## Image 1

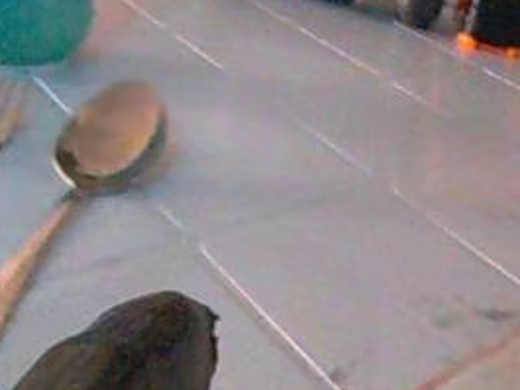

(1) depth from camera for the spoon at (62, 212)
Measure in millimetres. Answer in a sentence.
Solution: Measured from the camera, the spoon at (62, 212) is 302 mm away.
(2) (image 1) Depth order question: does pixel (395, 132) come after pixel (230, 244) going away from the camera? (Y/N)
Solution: Y
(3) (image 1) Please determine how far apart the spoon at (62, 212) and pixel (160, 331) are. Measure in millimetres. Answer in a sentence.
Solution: A string stretched from the spoon at (62, 212) to pixel (160, 331) would measure 223 mm.
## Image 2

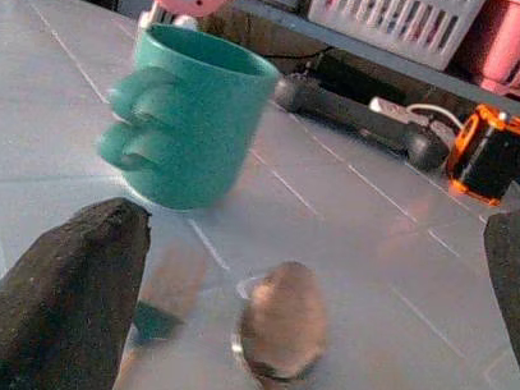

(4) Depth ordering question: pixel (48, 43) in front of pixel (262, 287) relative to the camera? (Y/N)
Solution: N
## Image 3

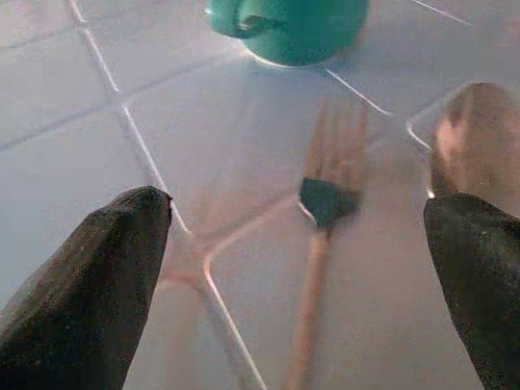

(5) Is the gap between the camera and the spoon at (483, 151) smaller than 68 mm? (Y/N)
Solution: N
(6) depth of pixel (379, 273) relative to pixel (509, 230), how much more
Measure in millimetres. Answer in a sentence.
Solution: The difference in camera distance, pixel (379, 273) minus pixel (509, 230), is 48 mm.
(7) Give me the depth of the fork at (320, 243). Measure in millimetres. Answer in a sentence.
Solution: Relative to the camera, the fork at (320, 243) sits at a depth of 131 mm.
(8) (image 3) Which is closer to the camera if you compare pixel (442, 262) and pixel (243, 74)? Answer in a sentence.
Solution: Of the two, pixel (442, 262) and pixel (243, 74), the one nearest the camera is pixel (442, 262).
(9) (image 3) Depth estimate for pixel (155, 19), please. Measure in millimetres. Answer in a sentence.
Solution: Relative to the camera, pixel (155, 19) sits at a depth of 265 mm.
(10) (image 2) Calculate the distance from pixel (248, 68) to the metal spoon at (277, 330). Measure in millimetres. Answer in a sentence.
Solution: The metal spoon at (277, 330) lies at a distance from pixel (248, 68) of about 172 mm.
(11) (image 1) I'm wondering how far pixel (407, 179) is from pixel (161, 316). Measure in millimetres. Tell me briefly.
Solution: From pixel (161, 316) to pixel (407, 179) it is 301 mm.
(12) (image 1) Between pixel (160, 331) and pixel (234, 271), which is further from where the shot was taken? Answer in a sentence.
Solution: Of the two, pixel (234, 271) and pixel (160, 331), the farther is pixel (234, 271).
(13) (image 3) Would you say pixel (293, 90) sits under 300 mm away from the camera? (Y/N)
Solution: Y
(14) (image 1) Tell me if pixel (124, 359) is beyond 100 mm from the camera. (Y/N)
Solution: N
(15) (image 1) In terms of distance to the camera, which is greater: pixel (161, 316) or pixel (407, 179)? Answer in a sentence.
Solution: Given pixel (161, 316) and pixel (407, 179), the farther one from the lens is pixel (407, 179).
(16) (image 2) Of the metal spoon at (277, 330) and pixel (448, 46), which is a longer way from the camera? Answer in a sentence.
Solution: Seen from the camera, of the metal spoon at (277, 330) and pixel (448, 46) the further one is pixel (448, 46).
